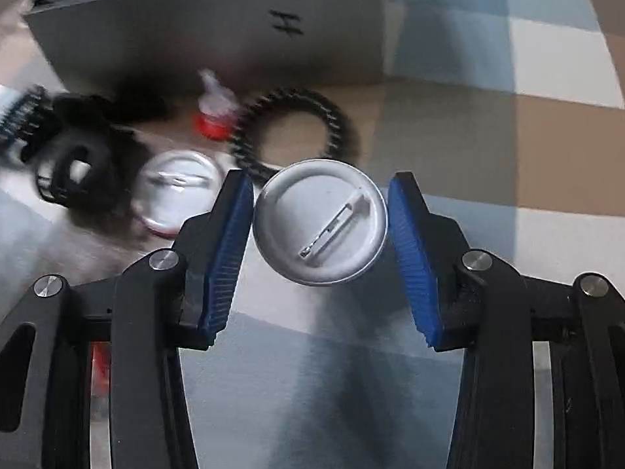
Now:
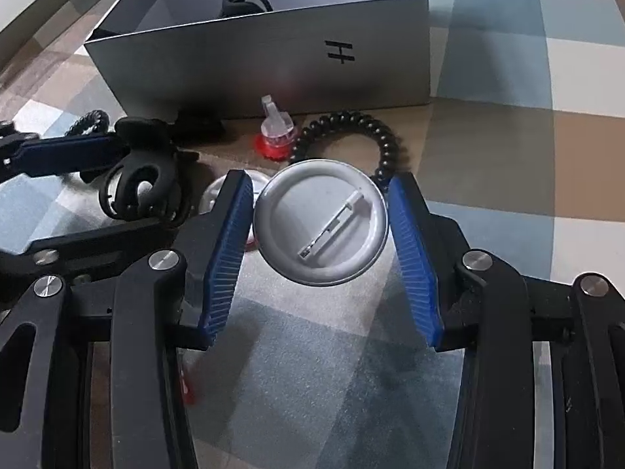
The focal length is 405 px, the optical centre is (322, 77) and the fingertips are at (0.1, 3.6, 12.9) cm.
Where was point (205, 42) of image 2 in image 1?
[147, 13]
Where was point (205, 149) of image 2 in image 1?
[142, 126]
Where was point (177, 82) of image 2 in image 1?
[116, 55]
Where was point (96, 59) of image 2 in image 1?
[36, 31]
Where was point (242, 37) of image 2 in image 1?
[185, 7]
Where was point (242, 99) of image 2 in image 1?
[182, 73]
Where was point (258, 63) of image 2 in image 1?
[201, 34]
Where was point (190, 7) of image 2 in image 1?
out of view
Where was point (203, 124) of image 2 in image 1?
[140, 100]
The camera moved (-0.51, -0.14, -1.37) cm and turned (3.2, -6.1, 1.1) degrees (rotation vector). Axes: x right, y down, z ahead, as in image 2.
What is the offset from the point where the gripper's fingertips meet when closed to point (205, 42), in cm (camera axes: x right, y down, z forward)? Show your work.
Same point in image 1: (147, 13)
Lens distortion: too large to triangulate
Depth by eye ~ 18.9 cm
Right of the camera ~ -5.6 cm
Down from the camera ~ -1.7 cm
Offset = (right, down, depth) - fingertips = (-5.6, -1.7, 18.9) - (0.1, 3.6, 12.9) = (-5.7, -5.3, 6.0) cm
Is that point where the fingertips would close? no
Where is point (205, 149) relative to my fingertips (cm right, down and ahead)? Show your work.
Same point in image 1: (142, 126)
Lens distortion: too large to triangulate
Depth by eye ~ 21.0 cm
Right of the camera ~ -6.3 cm
Down from the camera ~ 3.9 cm
Offset = (right, down, depth) - fingertips = (-6.3, 3.9, 21.0) - (0.1, 3.6, 12.9) = (-6.4, 0.3, 8.1) cm
Is that point where the fingertips would close? no
